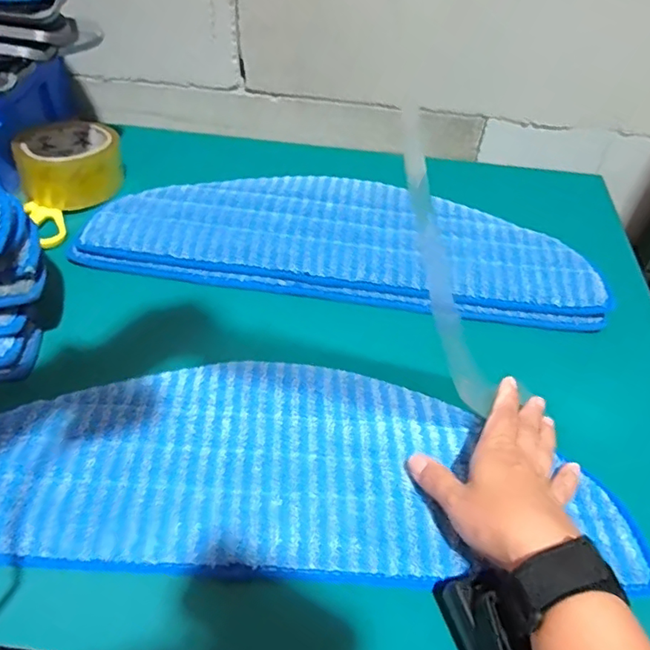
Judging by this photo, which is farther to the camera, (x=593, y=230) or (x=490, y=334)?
(x=593, y=230)

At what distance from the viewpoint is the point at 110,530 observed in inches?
13.92

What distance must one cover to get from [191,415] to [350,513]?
14.0cm

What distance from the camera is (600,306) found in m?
0.501

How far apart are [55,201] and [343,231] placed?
314 mm

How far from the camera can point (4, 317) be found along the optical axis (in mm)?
438

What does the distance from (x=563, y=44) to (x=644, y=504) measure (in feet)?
1.597

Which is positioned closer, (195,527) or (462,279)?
(195,527)

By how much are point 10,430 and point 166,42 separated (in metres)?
0.468

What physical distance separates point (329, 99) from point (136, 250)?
0.317 m

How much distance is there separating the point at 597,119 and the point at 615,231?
0.463ft

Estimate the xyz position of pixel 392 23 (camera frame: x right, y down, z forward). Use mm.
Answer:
(74, -334, 601)

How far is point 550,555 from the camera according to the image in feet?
0.916

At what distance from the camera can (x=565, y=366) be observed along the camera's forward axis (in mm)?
539

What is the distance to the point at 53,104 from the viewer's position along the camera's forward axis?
634mm

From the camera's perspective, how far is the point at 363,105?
0.671 metres

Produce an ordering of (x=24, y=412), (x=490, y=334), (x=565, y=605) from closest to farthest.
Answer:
(x=565, y=605) < (x=24, y=412) < (x=490, y=334)

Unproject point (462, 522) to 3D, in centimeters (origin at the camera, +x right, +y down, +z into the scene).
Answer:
(8.2, 11.8, 32.4)

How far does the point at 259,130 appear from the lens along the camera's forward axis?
70.7cm

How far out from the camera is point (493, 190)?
69.8 cm

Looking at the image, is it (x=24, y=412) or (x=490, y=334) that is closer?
(x=24, y=412)

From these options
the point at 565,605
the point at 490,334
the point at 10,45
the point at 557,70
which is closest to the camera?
the point at 565,605

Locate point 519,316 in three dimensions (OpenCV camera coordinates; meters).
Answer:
(0.183, -0.008, 0.512)
